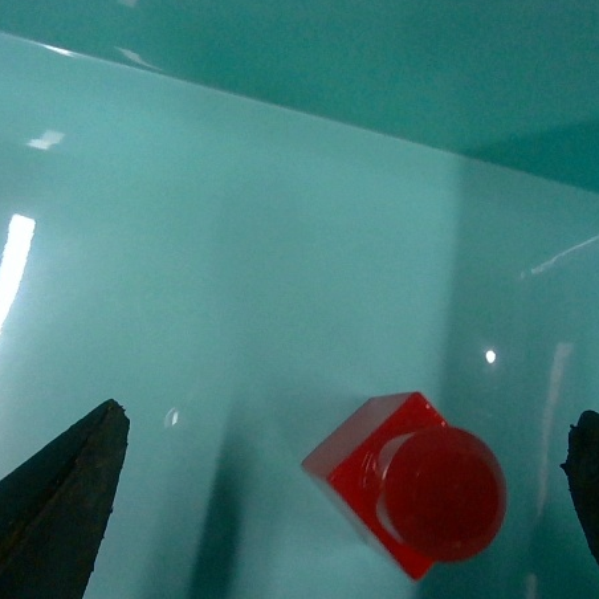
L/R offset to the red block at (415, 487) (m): right: 0.015
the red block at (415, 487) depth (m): 0.105
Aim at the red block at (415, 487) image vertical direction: down
